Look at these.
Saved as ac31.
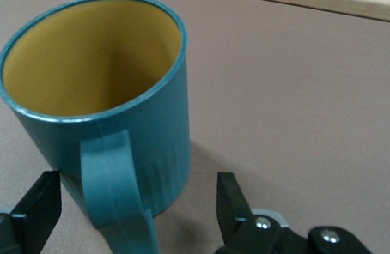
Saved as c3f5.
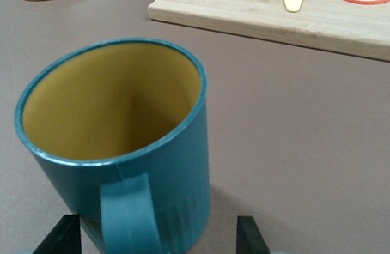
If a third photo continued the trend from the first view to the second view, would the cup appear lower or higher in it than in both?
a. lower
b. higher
a
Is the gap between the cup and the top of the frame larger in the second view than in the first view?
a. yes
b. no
a
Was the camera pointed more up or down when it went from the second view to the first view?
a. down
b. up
a
